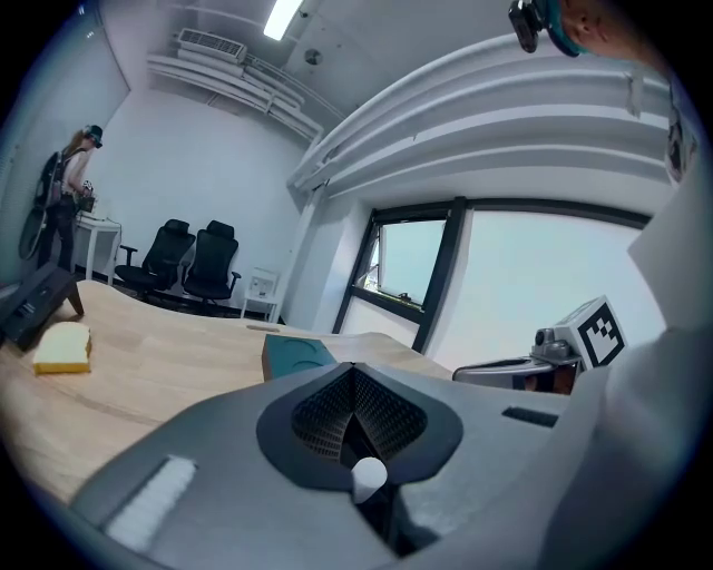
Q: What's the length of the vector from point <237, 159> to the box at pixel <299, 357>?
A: 8.7ft
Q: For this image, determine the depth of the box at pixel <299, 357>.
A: 1.1ft
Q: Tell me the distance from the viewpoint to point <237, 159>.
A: 5.4ft
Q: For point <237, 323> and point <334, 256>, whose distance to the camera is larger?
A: point <334, 256>
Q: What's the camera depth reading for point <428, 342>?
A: 3.5ft
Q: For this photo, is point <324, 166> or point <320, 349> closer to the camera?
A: point <320, 349>
